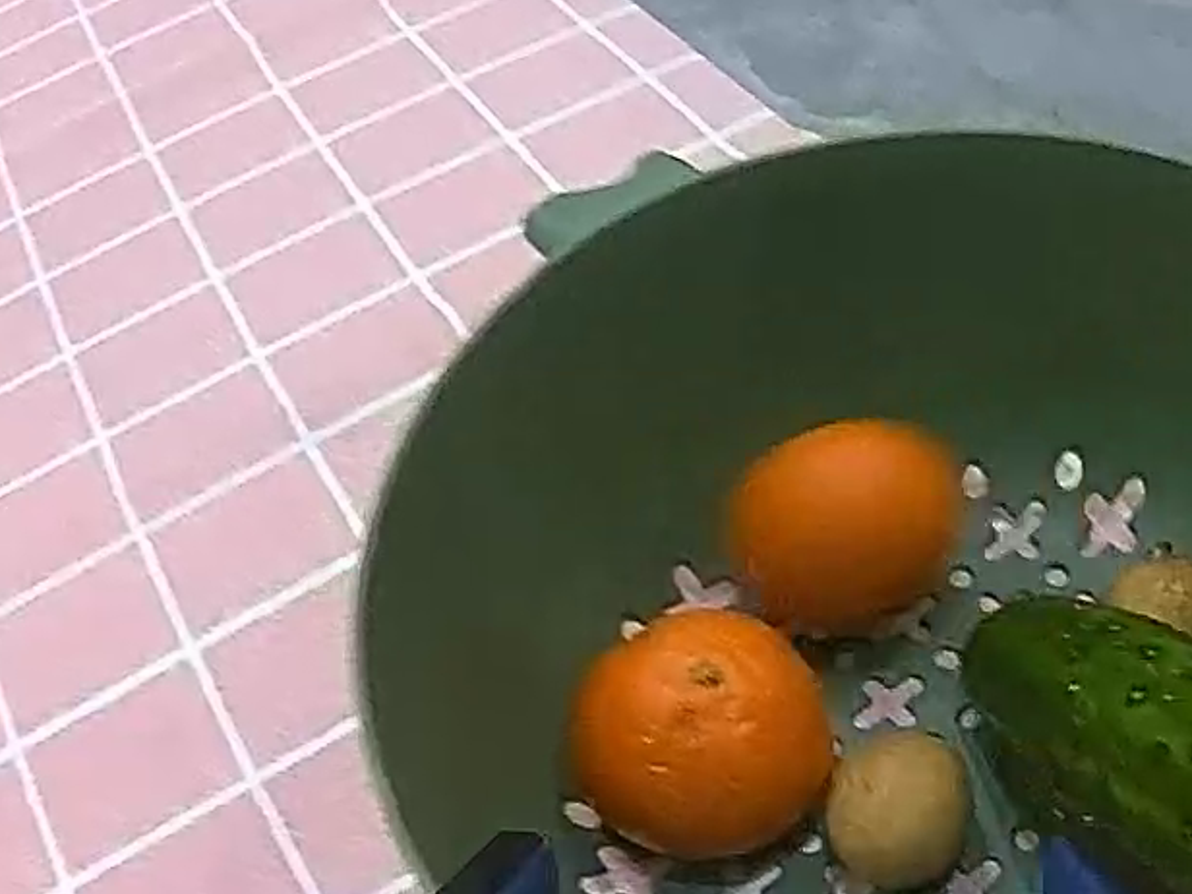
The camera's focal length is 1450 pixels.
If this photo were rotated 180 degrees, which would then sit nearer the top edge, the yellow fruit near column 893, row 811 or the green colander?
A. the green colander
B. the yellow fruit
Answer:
B
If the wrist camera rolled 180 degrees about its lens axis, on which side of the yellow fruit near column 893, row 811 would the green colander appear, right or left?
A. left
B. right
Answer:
A
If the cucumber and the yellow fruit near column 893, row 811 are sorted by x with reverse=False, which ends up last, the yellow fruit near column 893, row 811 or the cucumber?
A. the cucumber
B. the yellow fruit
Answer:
A
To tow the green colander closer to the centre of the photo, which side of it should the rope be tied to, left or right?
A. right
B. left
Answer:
B
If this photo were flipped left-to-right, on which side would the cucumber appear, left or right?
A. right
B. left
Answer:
B
